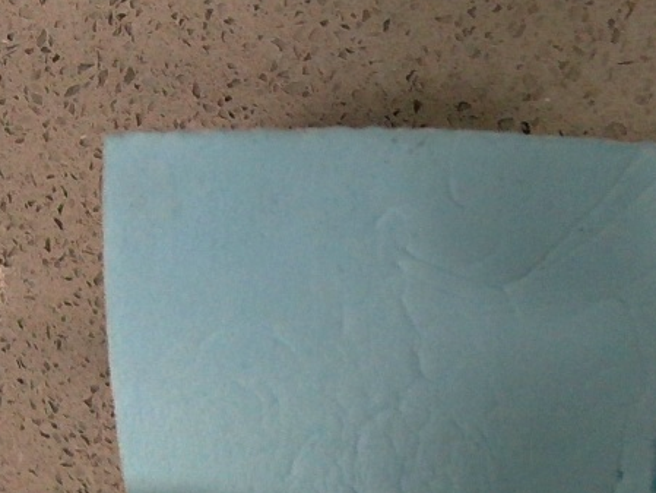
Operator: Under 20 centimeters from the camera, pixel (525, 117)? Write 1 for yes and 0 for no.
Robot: 1
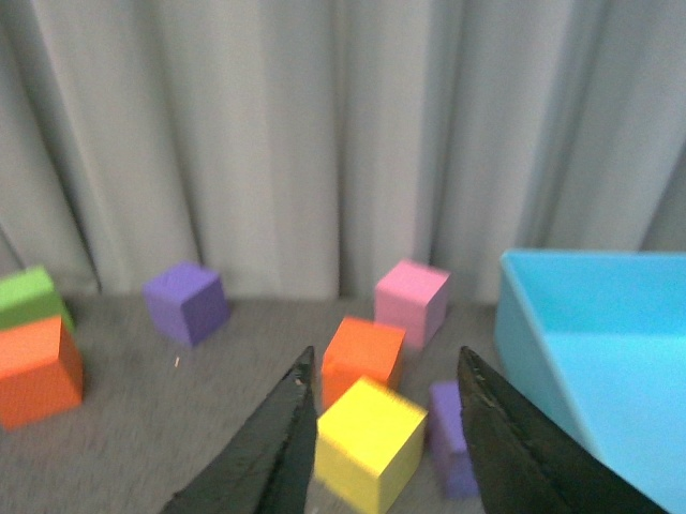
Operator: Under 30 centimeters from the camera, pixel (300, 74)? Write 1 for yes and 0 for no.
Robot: 0
